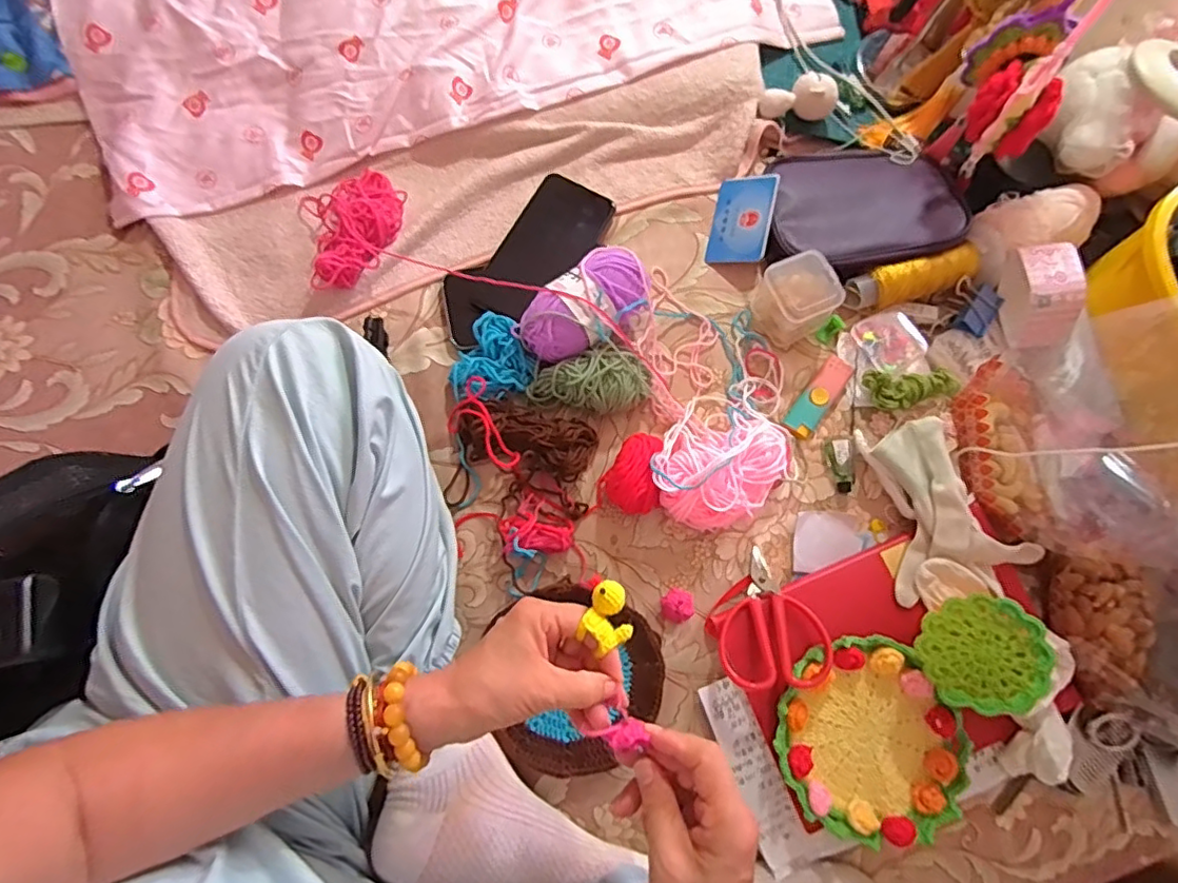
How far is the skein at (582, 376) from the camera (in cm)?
51.2
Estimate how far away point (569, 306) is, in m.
0.482
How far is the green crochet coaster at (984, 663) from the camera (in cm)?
43.0
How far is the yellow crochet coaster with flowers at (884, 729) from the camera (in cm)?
46.1
